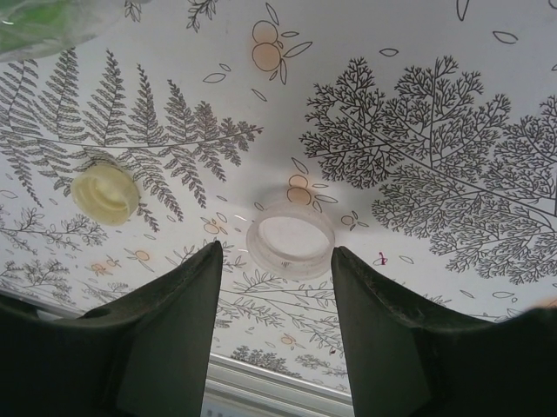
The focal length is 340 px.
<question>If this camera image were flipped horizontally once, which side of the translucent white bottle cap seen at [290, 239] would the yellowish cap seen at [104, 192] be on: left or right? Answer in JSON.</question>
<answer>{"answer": "right"}</answer>
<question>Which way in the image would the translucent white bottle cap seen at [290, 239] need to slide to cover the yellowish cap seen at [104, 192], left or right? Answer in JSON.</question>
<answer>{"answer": "left"}</answer>
